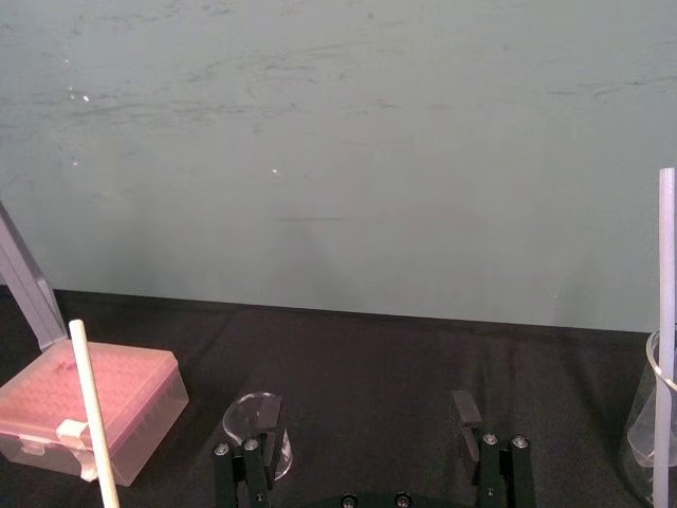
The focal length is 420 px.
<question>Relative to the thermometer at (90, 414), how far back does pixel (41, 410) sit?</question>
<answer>5 inches</answer>
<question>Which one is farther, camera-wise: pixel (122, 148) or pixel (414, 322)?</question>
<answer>Pixel (122, 148)</answer>
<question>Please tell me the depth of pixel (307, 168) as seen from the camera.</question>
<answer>26 inches</answer>
